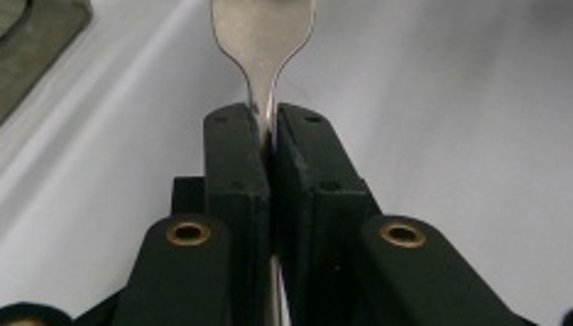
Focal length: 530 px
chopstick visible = no
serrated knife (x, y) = serrated knife not visible
the fork seen at [258, 30] ↔ the surface at [246, 138] distance (cm) = 2.6
depth reading for the surface at [451, 197] (cm) = 19.3
depth to the surface at [410, 18] (cm) = 24.1
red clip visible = no
